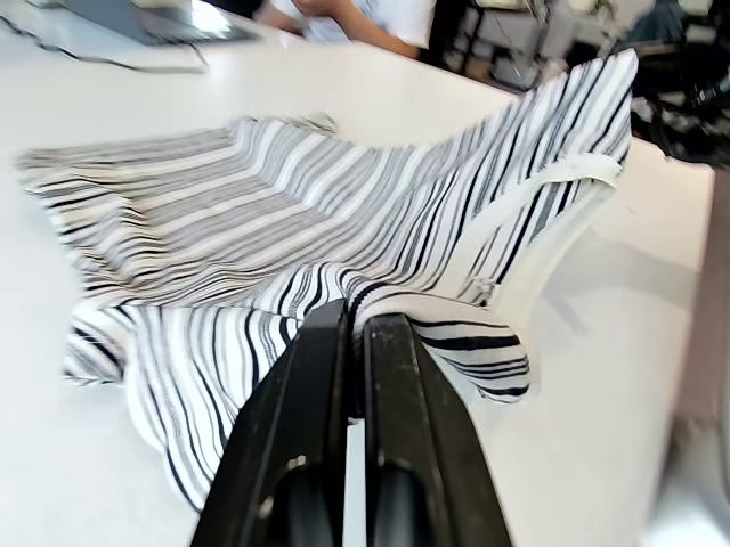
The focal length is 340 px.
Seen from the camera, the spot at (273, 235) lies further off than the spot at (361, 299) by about seven inches.
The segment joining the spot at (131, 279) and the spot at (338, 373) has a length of eight inches.
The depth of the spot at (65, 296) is eight inches.
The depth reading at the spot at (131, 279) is nine inches.
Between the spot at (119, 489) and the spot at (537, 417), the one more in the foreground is the spot at (119, 489).
